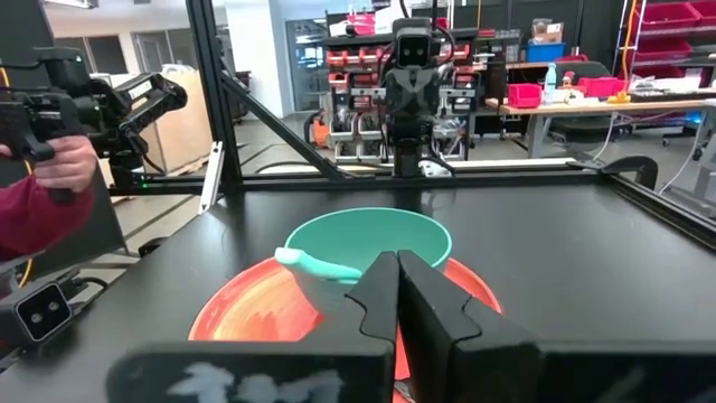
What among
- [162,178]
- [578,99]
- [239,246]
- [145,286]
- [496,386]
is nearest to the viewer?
[496,386]

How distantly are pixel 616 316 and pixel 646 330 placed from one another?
0.023 metres

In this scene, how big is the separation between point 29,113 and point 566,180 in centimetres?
76.8

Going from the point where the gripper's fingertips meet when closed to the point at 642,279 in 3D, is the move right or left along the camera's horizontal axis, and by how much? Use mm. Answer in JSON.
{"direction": "right", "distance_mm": 279}

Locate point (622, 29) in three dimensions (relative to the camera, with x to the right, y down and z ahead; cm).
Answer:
(243.1, -161.7, 336.1)

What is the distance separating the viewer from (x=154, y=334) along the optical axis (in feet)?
1.132

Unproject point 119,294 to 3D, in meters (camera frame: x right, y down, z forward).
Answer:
(-0.274, 0.103, 0.411)

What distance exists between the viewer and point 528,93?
2017 mm

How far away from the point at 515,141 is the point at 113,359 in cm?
364.1

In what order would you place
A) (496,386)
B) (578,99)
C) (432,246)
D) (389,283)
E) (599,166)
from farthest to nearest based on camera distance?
(578,99) → (599,166) → (432,246) → (389,283) → (496,386)

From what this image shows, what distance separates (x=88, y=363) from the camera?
315 mm

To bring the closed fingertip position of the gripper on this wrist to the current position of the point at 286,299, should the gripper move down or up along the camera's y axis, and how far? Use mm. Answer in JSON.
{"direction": "down", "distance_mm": 77}

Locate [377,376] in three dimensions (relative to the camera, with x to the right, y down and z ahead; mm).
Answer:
(2, 17, 36)

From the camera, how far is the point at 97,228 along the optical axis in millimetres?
2262

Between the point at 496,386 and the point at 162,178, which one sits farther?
the point at 162,178

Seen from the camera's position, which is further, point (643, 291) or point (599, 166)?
point (599, 166)

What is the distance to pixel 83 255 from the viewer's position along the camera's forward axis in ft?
7.244

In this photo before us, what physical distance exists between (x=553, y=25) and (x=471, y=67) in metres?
1.996

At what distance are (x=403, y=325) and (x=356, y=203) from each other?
53.5 cm

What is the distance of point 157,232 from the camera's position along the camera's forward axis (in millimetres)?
2646

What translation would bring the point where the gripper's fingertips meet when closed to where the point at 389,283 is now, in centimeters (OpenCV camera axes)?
(-0.4, -0.1, -2.8)

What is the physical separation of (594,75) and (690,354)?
2.946 meters

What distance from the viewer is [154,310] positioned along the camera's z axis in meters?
0.379

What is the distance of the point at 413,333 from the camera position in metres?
0.083

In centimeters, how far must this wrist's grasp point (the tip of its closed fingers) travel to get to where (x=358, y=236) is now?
25.4

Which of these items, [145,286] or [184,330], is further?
[145,286]

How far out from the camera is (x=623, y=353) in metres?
0.035
